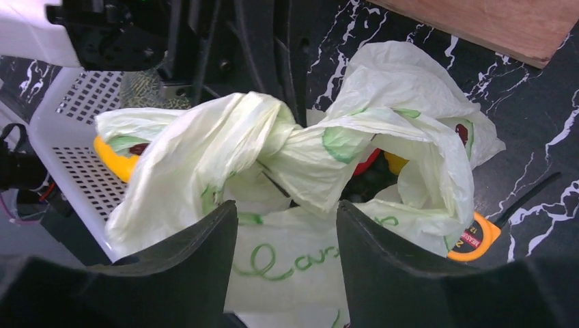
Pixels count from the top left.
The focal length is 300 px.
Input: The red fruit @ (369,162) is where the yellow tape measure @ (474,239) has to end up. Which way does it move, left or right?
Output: Left.
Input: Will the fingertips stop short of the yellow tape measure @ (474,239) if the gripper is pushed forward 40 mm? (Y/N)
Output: Y.
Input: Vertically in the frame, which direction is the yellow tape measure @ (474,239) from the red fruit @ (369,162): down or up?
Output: Down.
